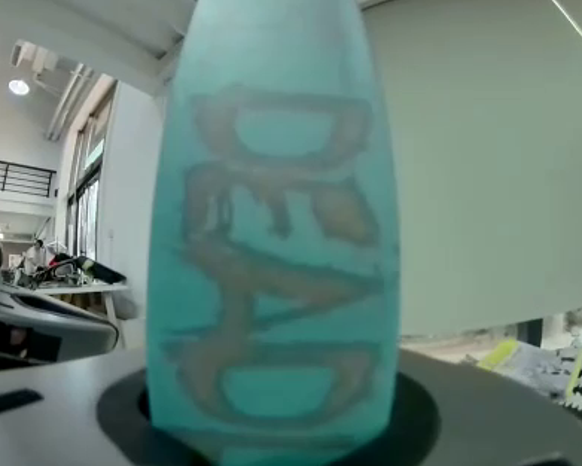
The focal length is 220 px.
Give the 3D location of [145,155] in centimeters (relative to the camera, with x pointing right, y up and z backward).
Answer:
(-117.8, 63.0, -154.2)

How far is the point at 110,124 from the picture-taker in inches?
82.19

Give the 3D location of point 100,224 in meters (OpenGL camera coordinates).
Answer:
(-2.101, 0.082, -1.987)

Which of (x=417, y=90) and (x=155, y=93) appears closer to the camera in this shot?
(x=417, y=90)

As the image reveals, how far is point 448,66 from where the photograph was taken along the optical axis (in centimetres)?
78.5

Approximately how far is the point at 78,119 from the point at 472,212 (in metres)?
6.300

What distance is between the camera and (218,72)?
0.059m

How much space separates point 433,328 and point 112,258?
248.1 cm

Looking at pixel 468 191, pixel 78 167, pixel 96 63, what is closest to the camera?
pixel 468 191

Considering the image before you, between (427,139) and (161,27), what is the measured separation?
193.1cm

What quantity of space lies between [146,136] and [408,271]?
2063mm

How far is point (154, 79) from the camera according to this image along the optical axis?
4.578 ft

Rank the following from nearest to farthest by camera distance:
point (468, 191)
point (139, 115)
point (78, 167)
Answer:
1. point (468, 191)
2. point (139, 115)
3. point (78, 167)

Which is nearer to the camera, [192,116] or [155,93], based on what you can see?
[192,116]

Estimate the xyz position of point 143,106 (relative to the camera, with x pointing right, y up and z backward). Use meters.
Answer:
(-1.345, 1.176, -1.641)

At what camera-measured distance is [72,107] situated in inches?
124.74

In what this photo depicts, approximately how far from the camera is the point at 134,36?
1.123 metres

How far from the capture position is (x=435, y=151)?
0.840 meters

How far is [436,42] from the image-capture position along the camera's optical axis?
79.7 centimetres

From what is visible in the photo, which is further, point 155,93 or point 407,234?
point 155,93

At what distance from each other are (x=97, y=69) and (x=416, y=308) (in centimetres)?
248.6

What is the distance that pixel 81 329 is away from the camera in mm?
116

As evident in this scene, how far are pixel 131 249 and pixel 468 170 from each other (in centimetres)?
219.7
